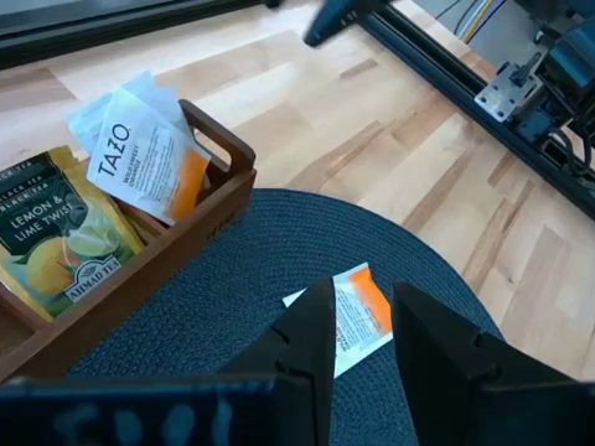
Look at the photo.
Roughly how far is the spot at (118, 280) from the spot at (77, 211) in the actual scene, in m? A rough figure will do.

0.05 m

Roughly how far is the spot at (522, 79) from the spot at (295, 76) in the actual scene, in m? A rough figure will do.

0.34 m

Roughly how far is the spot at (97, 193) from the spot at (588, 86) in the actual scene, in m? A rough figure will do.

0.48 m

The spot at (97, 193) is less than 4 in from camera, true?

no

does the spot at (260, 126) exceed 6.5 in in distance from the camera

yes

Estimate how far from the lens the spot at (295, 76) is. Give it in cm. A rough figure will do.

46 cm

